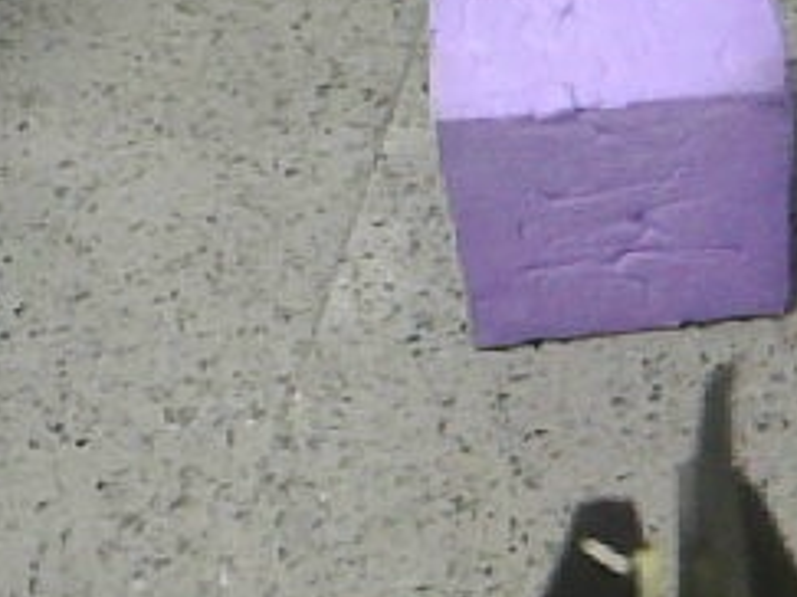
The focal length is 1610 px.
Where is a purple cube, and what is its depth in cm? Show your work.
Pixel: (611, 90)
Edge pixels: (438, 123), (787, 82)
Size in the image = √((787 - 438)² + (123 - 82)²) = 351 px
Real size ≈ 5.6 cm
Distance from the camera = focal length × real size / size in the image = 1610 × 5.6 / 351 = 25.7 cm
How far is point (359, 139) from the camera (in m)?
0.336
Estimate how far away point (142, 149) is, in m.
0.337
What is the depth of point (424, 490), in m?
0.277
